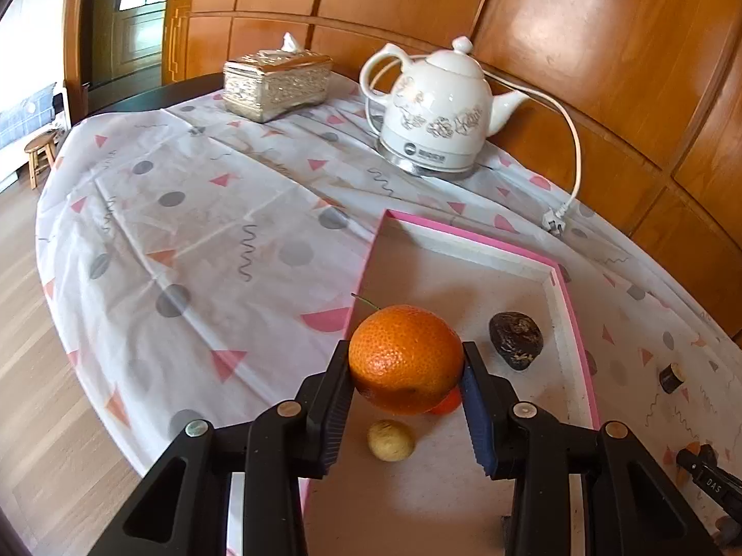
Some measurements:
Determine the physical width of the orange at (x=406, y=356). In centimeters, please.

3.7 centimeters

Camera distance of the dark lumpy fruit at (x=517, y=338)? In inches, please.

8.8 inches

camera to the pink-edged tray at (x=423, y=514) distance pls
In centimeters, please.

14.0 centimeters

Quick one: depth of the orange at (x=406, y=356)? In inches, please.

3.6 inches

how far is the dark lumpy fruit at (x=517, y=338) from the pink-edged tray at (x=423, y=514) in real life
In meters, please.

0.142 meters

